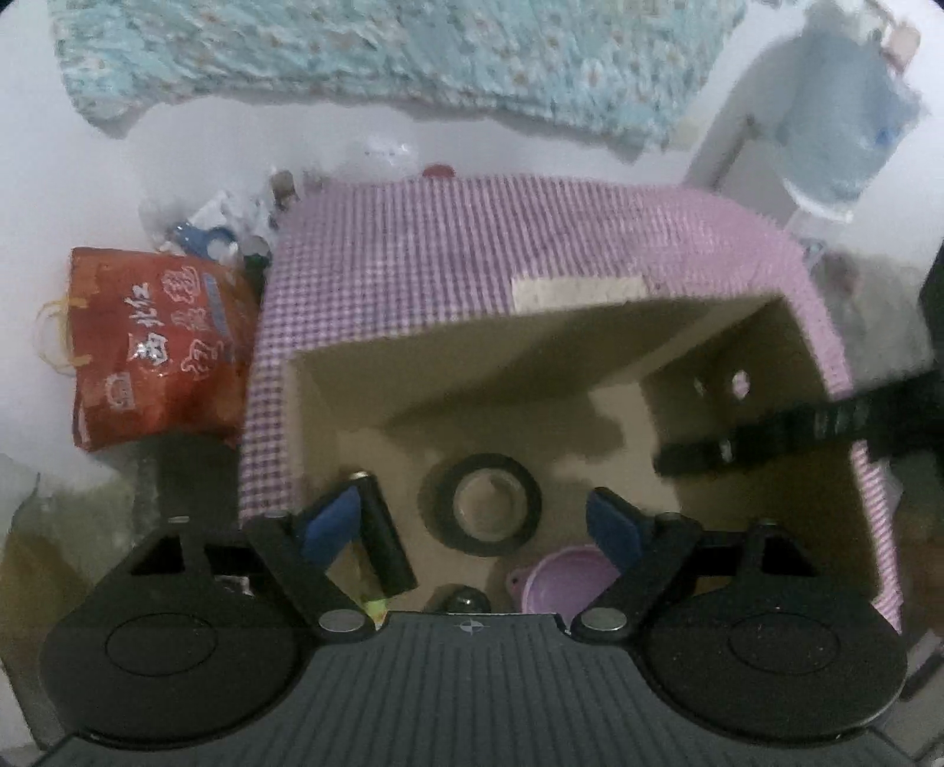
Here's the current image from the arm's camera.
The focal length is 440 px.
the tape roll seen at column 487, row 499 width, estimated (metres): 0.066
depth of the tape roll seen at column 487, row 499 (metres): 0.270
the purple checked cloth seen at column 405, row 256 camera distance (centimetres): 35.7
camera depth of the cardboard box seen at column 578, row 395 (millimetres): 317
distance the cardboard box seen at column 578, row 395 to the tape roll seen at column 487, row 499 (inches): 4.1
